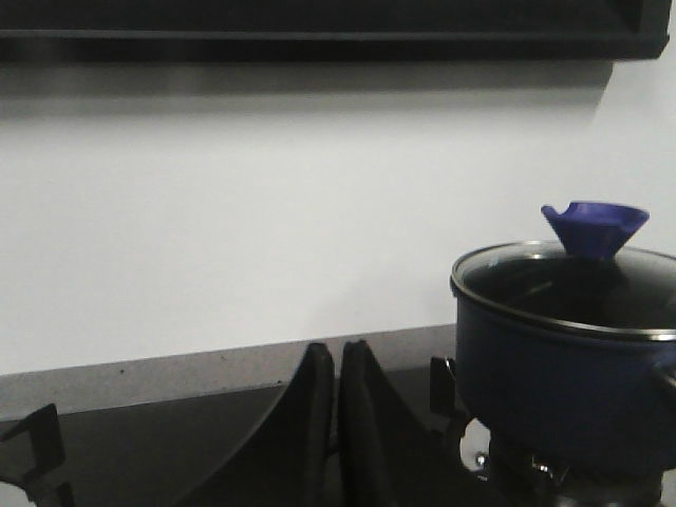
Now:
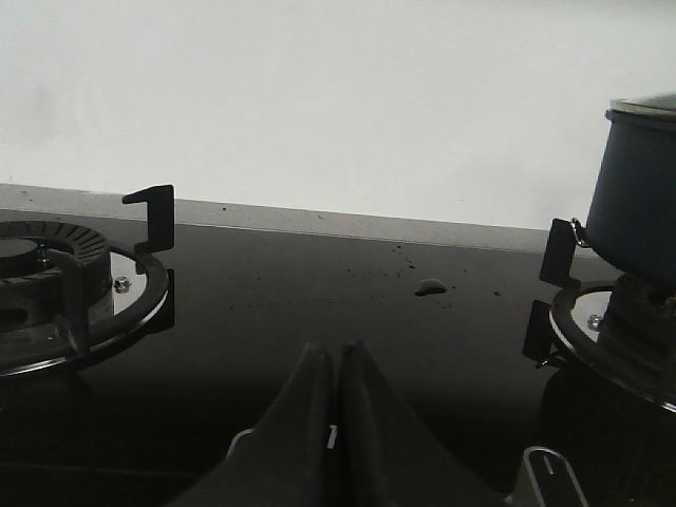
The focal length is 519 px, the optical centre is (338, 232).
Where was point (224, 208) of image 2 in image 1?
[121, 370]
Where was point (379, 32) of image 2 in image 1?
[251, 179]
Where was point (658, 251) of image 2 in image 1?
[511, 421]
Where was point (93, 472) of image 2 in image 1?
out of view
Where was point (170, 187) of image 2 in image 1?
[52, 407]
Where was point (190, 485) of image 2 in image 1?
out of view
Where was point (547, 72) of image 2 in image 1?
[411, 190]
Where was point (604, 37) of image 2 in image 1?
[454, 153]
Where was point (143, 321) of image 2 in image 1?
out of view
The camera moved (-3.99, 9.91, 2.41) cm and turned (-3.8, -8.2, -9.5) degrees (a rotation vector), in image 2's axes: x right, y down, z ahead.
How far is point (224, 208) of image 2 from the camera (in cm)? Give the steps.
In image 1: (121, 370)
Lens distortion: small
Without the rotation = (121, 370) rotated by (3.8, 8.2, 9.5) degrees = (190, 299)
Disparity in y = 299 − 208 = 91 px
Pixels from centre = 299 − 232 = 67 px
Depth = (focal length × move down − pixels from centre × move ahead) / disparity = (519 × 9.91 − 67 × 2.41) / 91 = (5143.29 − 161.47) / 91 = 4981.82 / 91 = 54.7 cm
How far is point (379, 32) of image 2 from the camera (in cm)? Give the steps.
In image 1: (251, 179)
Lens distortion: small
Without the rotation = (251, 179) rotated by (3.8, 8.2, 9.5) degrees = (338, 137)
Disparity in y = 137 − 32 = 105 px
Pixels from centre = 137 − 232 = -95 px
Depth = (focal length × move down − pixels from centre × move ahead) / disparity = (519 × 9.91 − (-95) × 2.41) / 105 = (5143.29 − (-228.95)) / 105 = 5372.24 / 105 = 51.2 cm
